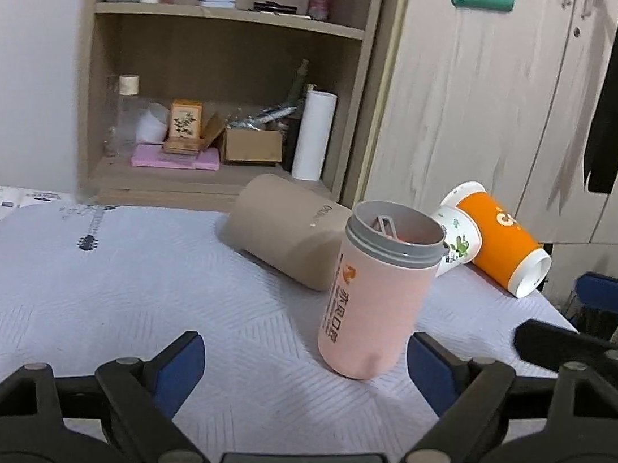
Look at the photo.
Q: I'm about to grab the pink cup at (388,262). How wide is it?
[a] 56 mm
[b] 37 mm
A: [a]
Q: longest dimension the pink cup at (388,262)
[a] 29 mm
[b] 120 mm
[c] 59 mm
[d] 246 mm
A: [b]
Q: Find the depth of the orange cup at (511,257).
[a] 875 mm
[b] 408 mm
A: [b]
